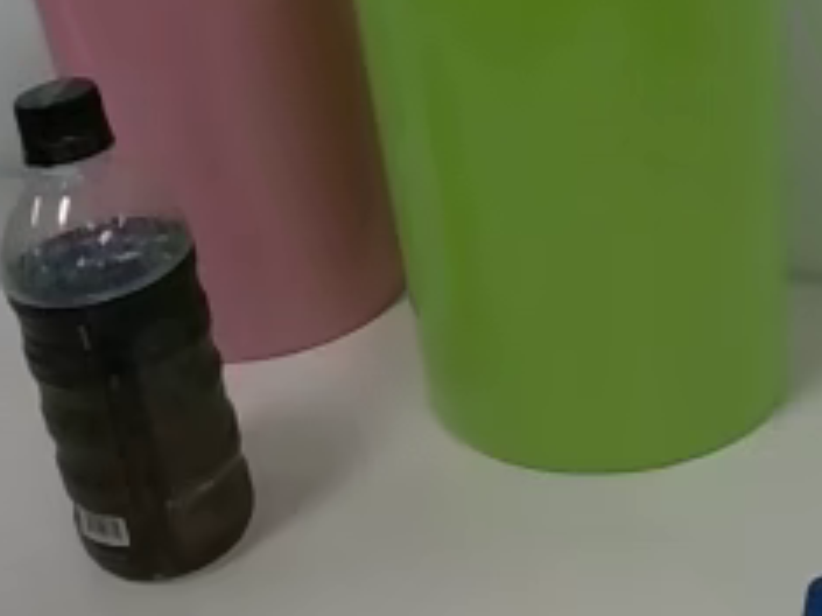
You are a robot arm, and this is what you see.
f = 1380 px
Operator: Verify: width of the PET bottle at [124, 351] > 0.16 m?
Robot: no
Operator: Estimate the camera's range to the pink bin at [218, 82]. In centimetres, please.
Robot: roughly 59.0 cm
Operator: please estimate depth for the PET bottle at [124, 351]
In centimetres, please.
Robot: roughly 46.7 cm
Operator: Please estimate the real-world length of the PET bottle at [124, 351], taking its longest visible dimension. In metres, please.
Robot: roughly 0.184 m
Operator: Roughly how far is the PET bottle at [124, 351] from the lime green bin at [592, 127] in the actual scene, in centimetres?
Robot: roughly 17.4 cm
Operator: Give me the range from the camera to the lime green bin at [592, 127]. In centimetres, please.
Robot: roughly 45.9 cm
